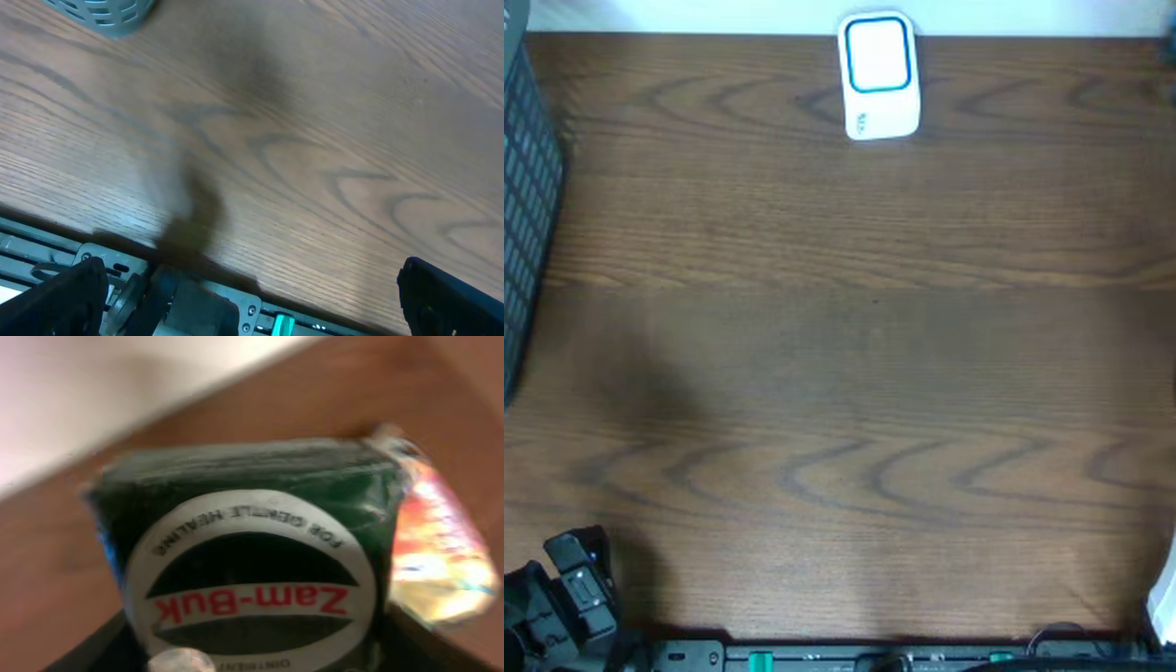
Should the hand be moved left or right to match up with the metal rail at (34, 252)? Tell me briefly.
Left, no doubt.
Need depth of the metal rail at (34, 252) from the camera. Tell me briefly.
Looks like 29.4 centimeters.
